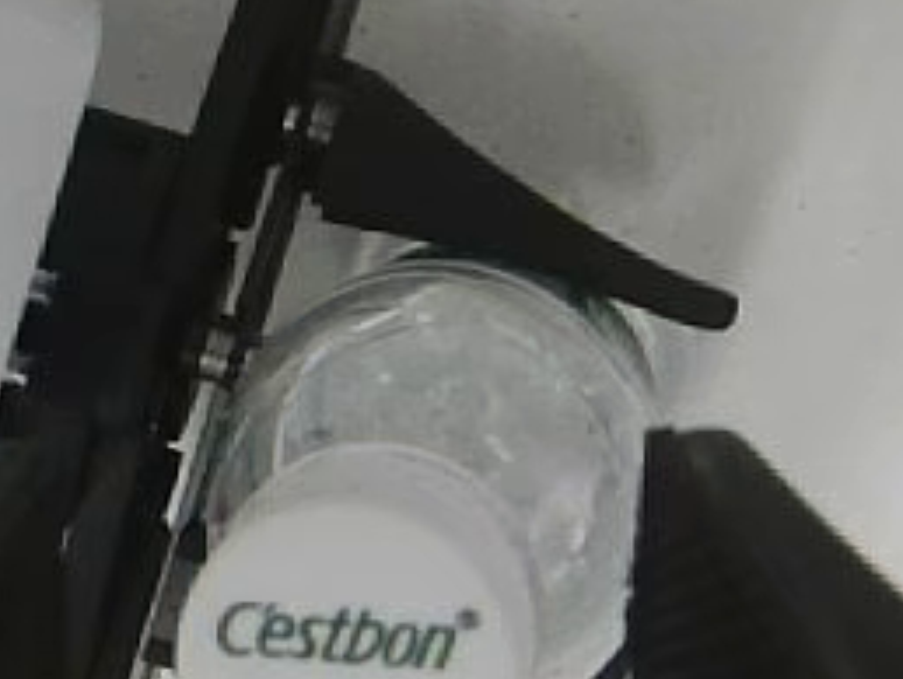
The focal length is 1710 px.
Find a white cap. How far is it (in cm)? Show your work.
Position in the image: (355, 617)
Edges: (180, 640), (533, 640)
Size in the image = 533 − 180 = 353 px
Actual size ≈ 3.0 cm
Distance = focal length × actual size / size in the image = 1710 × 3.0 / 353 = 14.5 cm
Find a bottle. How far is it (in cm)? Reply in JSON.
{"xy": [425, 474], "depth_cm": 15.0}
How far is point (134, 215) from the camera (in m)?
0.233
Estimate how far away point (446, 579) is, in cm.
14.4
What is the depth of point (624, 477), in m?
0.182
